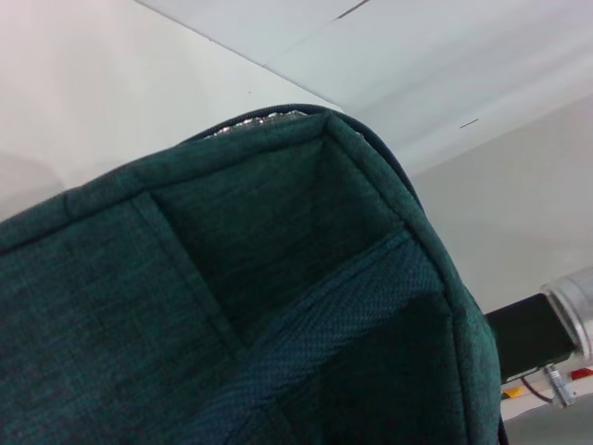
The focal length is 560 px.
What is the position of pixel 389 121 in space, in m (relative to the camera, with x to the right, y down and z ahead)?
(0.179, -0.187, 1.022)

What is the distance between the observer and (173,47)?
489mm

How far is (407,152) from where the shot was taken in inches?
51.55

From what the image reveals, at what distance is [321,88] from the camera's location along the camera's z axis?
0.764 metres

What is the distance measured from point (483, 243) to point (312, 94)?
38.27 inches

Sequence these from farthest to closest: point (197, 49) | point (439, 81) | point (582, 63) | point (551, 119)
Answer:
point (551, 119) > point (582, 63) > point (439, 81) > point (197, 49)

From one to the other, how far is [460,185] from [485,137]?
16.3 cm

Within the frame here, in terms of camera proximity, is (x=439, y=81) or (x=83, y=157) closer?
(x=83, y=157)

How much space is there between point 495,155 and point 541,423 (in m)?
0.813

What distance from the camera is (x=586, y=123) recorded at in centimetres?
145.2

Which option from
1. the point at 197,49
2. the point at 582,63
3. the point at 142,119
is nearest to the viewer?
the point at 142,119

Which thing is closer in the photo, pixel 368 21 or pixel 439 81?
pixel 368 21

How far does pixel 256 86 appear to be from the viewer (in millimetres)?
618

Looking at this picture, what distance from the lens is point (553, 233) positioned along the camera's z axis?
1501 mm

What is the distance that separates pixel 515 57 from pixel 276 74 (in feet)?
1.531

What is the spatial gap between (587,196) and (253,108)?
118.8 cm

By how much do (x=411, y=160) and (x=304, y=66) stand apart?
78.0cm

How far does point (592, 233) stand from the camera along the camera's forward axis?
1467mm

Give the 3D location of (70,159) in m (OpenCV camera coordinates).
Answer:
(-0.128, -0.038, 0.332)

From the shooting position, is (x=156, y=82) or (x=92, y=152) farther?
(x=156, y=82)

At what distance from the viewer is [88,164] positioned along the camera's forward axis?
0.343 meters

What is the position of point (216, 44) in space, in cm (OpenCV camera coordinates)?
(-7.4, -18.1, 56.8)

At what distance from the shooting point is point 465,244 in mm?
1590
